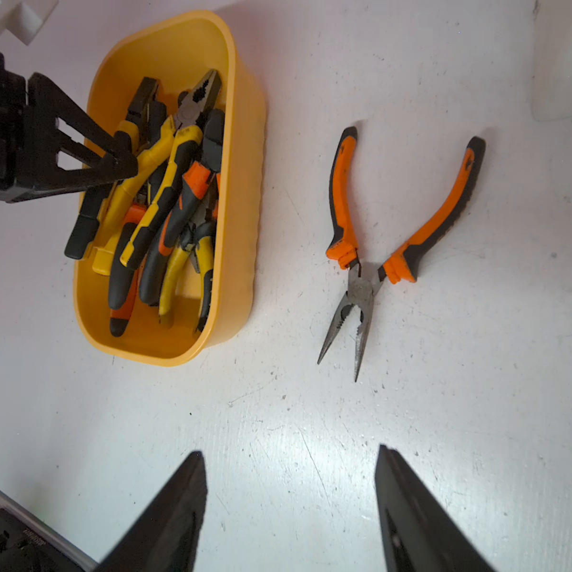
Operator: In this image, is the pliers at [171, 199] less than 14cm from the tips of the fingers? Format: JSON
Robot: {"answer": false}
